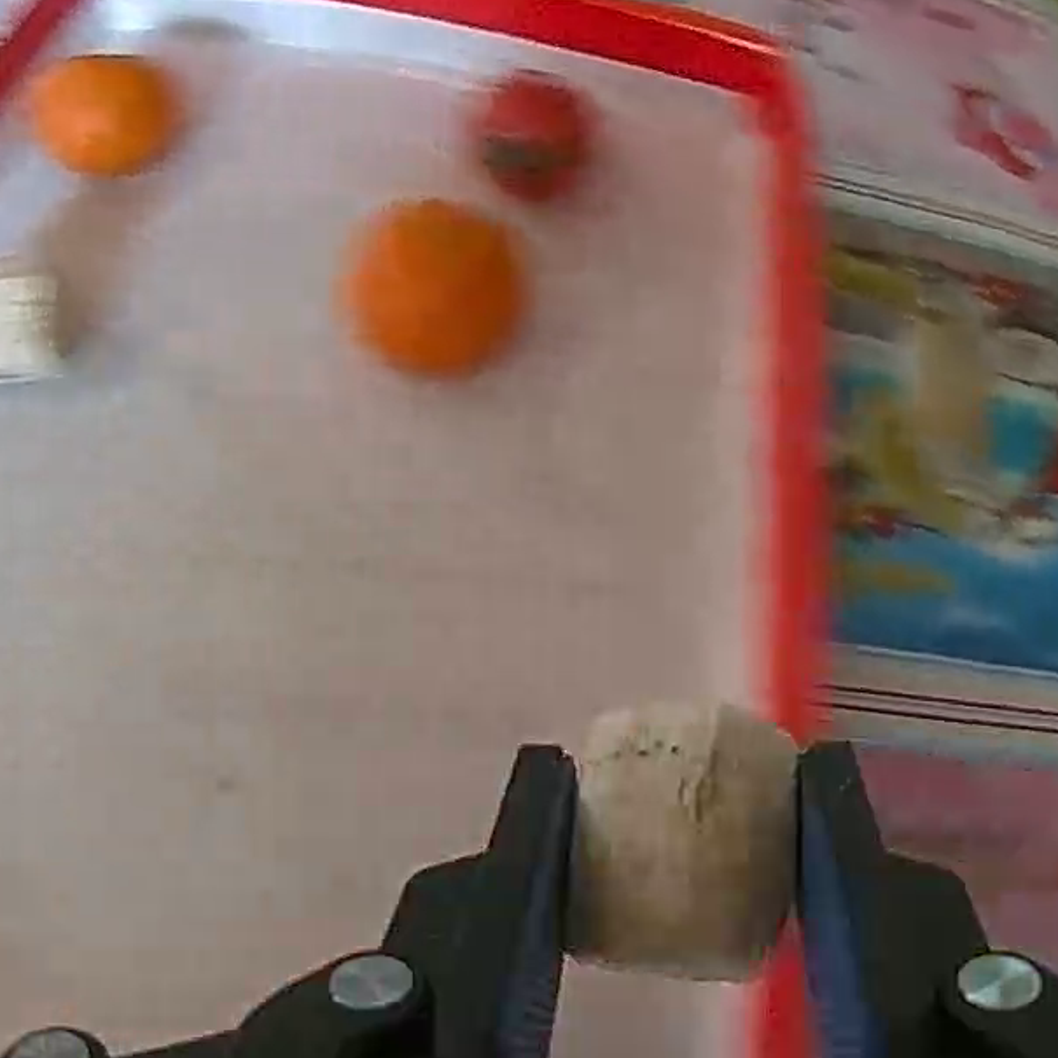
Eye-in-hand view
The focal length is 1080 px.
Query: Working up from the photo's lower edge, would the red tomato at pixel (532, 119) be met sooner than the orange fruit at pixel (434, 294)?
Result: No.
Query: In image coordinates where y increases downward, which object has the smaller y value: the orange fruit at pixel (434, 294) or the red tomato at pixel (532, 119)?
Result: The red tomato.
